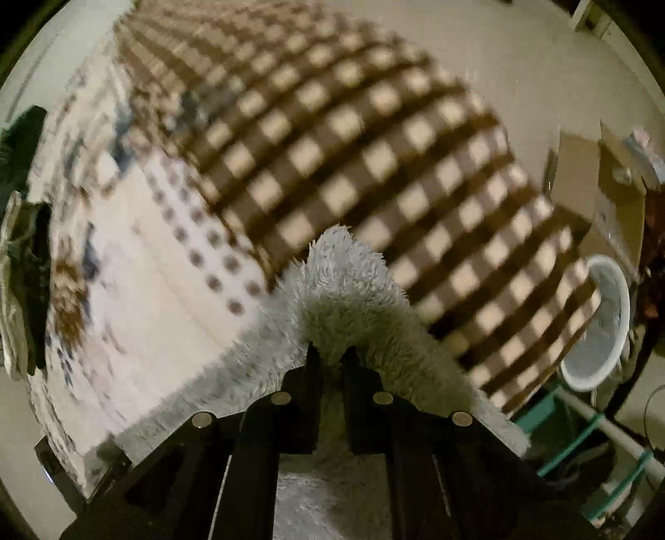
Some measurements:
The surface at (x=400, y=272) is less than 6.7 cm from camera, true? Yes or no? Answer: No
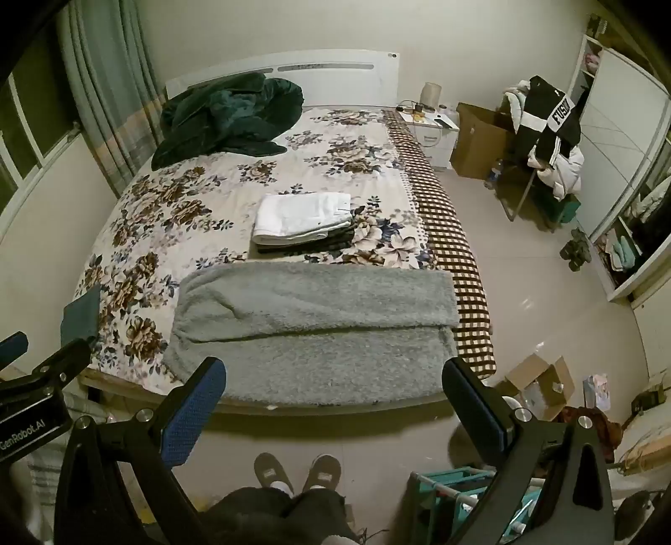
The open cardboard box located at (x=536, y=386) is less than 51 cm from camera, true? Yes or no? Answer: No
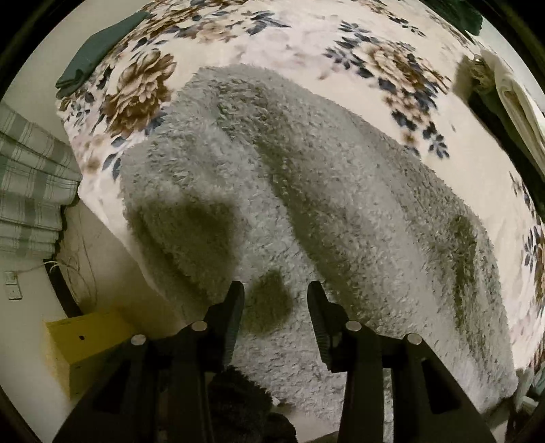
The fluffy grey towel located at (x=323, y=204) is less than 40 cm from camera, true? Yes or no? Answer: Yes
